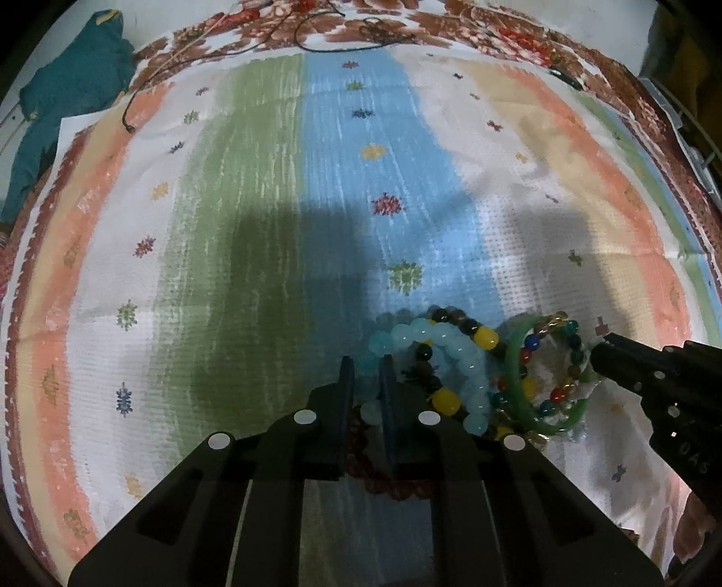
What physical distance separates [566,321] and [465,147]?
163 mm

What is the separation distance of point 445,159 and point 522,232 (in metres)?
0.08

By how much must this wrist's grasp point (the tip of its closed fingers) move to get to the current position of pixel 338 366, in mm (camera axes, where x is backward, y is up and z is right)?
(-8, 0, -14)

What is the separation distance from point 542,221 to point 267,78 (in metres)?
0.34

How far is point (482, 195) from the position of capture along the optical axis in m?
0.18

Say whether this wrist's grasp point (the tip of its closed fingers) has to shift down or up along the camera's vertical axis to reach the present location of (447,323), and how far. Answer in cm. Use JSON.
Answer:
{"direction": "up", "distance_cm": 2.1}

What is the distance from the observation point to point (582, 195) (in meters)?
0.19

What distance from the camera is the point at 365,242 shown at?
0.542 feet

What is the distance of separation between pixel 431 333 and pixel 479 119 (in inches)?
9.18

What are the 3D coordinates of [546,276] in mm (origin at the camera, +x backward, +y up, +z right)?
(-159, 15, 122)

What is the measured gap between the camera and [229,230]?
16.6 cm

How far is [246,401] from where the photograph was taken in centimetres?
12.8

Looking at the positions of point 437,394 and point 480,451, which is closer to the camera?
point 480,451

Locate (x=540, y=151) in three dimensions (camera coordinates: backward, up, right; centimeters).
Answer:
(-21.3, 15.0, 17.9)

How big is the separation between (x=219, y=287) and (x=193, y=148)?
16.0 centimetres

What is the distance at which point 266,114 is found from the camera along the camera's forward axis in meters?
0.21

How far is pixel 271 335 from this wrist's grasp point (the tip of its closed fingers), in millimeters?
54

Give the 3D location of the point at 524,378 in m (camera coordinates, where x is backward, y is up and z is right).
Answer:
(-0.137, -0.046, 0.091)

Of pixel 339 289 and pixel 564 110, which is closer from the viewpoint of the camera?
pixel 339 289

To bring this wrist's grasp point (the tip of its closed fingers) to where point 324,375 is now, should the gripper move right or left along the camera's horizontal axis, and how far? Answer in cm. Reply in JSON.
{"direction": "left", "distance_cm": 2.1}

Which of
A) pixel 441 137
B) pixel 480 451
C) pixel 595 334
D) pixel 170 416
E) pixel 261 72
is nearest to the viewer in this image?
pixel 480 451

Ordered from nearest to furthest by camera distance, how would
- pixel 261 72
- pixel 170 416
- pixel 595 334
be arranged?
1. pixel 170 416
2. pixel 595 334
3. pixel 261 72

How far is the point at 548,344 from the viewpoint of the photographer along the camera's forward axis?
144 mm

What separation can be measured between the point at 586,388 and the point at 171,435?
24.9cm

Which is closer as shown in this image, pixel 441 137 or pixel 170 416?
pixel 170 416

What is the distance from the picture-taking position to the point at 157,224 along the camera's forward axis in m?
0.17

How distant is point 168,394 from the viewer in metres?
0.12
